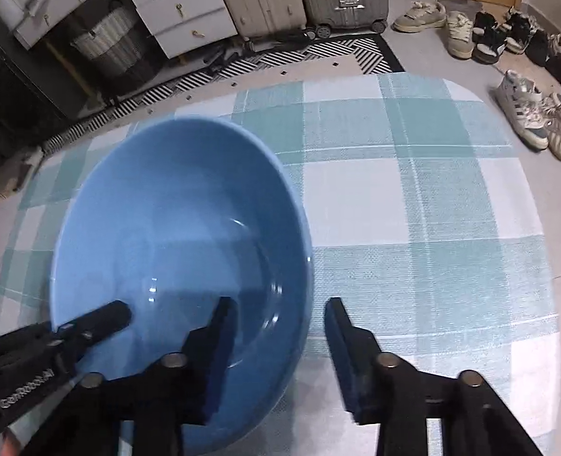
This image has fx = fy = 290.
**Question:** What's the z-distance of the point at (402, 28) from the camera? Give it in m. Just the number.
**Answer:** 0.952

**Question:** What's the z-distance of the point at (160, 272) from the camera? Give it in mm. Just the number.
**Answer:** 198

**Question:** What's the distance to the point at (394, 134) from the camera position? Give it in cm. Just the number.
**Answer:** 22.5

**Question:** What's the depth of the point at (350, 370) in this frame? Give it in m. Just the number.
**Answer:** 0.078

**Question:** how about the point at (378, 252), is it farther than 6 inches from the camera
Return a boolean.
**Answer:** True

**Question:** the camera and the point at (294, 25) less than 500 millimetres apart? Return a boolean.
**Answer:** False

